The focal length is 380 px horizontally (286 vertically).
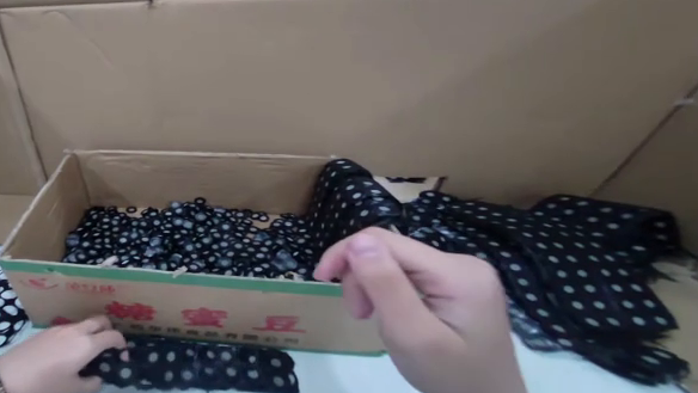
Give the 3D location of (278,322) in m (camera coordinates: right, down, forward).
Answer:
(-0.066, 0.167, 0.406)

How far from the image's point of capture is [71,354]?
264mm

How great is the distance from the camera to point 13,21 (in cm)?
35.8

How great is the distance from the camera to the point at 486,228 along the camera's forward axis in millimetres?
695

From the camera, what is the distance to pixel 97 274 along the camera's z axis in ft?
1.010

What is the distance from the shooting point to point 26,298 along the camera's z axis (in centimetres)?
31.7

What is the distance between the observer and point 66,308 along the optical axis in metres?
0.341

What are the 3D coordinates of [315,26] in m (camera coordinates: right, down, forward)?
(-0.033, -0.294, 0.518)

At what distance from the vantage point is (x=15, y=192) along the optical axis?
1.791 feet

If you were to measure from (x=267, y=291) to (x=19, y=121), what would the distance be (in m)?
0.513

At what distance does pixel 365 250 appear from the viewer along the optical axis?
0.197 metres

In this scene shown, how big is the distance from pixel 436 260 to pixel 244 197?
1.524 feet

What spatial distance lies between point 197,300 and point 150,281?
2.31 inches

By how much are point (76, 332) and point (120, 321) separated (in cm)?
8.7

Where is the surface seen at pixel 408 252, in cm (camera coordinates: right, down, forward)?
(2.2, 3.2, 20.3)

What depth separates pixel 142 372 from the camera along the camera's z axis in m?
0.344
